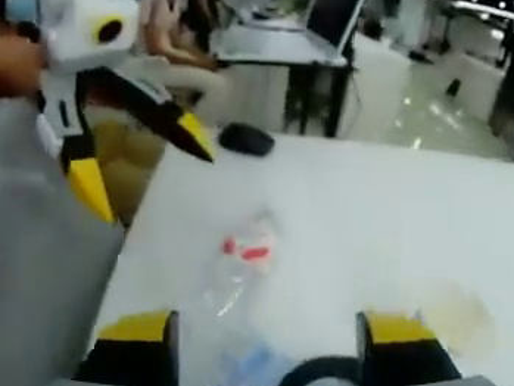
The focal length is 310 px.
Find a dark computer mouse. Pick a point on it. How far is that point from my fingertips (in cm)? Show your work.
Where the fingertips would meet: pixel (291, 307), depth: about 12.8 cm
Dark computer mouse: pixel (248, 139), depth: about 51.8 cm
Forward = object depth - fingertip depth = 51.8 - 12.8 = 39.0 cm
Right of the fingertips: about -4.0 cm
Down from the fingertips: about -12.2 cm
Straight-line distance = sqrt(forward^2 + right^2 + down^2) = sqrt(39.0^2 + (-4.0)^2 + (-12.2)^2) = 41.1 cm
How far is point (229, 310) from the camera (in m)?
0.257
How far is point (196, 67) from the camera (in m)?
1.580
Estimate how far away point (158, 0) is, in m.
1.347
